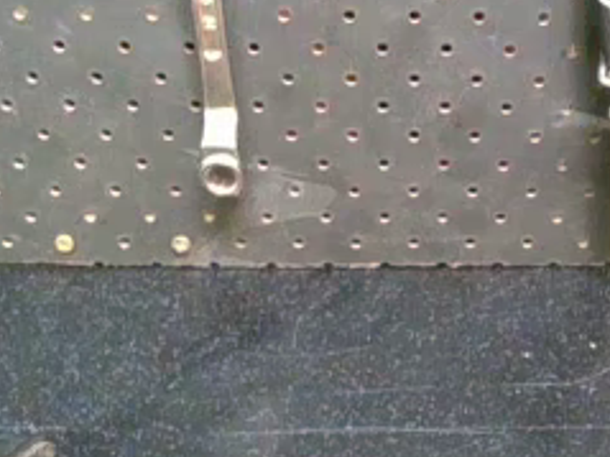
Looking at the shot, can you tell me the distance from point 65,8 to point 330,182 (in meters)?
0.126

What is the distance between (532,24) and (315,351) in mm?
157

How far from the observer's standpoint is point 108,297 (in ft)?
1.238

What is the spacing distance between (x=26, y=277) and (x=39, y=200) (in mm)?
36

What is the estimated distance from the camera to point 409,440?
0.969 feet

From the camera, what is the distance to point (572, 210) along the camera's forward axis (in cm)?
35.6

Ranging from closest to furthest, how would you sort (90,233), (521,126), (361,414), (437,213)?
(361,414) < (521,126) < (437,213) < (90,233)

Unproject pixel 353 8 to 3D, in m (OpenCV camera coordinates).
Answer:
(0.020, -0.087, 0.324)

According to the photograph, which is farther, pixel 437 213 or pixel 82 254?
pixel 82 254

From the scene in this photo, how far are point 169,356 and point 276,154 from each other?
0.093 m

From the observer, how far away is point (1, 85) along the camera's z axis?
1.173 ft

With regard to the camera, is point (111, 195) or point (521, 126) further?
point (111, 195)

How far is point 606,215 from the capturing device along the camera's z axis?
356 millimetres

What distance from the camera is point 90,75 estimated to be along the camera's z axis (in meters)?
0.351

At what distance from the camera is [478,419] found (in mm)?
300

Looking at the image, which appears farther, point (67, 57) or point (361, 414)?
point (67, 57)

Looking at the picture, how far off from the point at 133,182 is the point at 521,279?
0.175 meters

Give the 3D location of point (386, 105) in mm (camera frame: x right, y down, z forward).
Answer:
(35, -51, 343)

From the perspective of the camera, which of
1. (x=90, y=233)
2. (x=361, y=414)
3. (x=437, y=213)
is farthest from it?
(x=90, y=233)

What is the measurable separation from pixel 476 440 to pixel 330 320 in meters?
0.086

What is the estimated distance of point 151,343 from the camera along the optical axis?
1.145ft

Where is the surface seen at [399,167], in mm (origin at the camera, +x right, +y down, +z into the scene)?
(42, -27, 355)

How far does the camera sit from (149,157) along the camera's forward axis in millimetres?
366
